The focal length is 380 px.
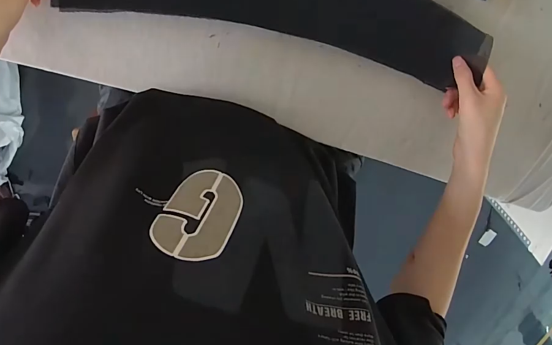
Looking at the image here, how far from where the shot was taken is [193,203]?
283mm

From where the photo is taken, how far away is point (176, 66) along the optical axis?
39.0 cm

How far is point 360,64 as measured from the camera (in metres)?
0.413

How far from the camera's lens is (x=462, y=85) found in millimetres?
379

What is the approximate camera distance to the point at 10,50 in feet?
1.143

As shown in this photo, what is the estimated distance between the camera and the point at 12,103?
103.4 cm

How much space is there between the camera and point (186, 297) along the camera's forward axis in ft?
0.711

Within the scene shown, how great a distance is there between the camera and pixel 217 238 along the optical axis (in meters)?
0.265

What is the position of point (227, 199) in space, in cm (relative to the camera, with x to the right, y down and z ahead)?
(-3.8, 2.1, 30.0)

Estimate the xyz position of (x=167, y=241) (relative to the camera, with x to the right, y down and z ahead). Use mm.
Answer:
(-70, 47, 242)

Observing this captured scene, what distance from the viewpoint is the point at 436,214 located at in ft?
1.324

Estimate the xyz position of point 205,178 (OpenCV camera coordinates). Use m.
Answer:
(-0.058, 0.005, 0.309)
